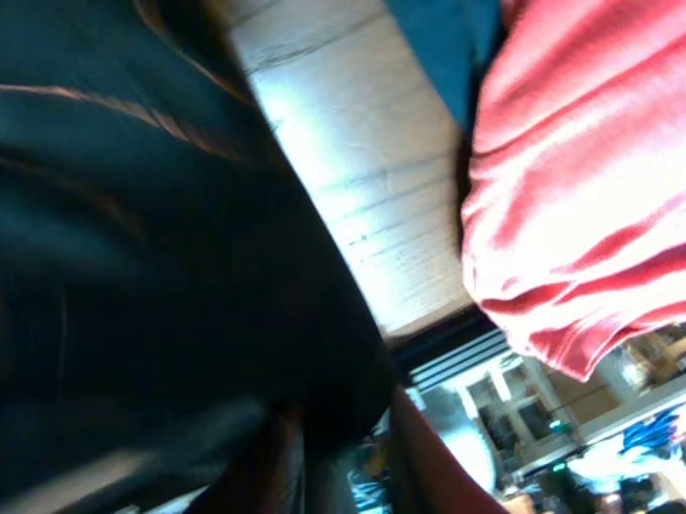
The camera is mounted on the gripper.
Question: Could you tell me how far apart point (16, 460) and point (625, 363) really are in millimetres? Roughly is fine. Number only.
Answer: 1525

Question: I need the actual distance from point (618, 451) to point (79, 301), not the on-screen one. Report lengths in millimetres. Roughly is fine. Number only.
Answer: 1571

Question: Of the two, point (16, 460) and point (110, 127), which is closest to the camera?
Answer: point (110, 127)

Question: Can you estimate how far point (685, 162) is from point (658, 220) in millimetres? Roughly is fine. Number only.
Answer: 35

Question: From where this photo was taken, how far away is point (79, 301) in millimetres? Roughly is fine. Number only.
Answer: 141

Question: What's the depth to point (685, 162) in millimetres? Roughly is fine. Number only.
Answer: 140

